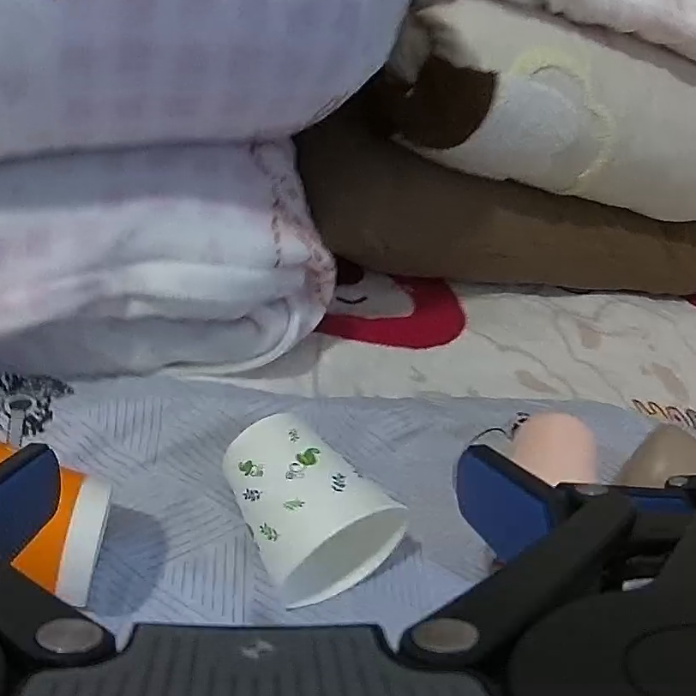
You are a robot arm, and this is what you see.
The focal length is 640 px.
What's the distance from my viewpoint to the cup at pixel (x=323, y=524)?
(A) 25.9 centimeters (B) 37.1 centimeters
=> (A)
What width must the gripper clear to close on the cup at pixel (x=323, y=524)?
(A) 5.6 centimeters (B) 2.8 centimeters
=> (A)
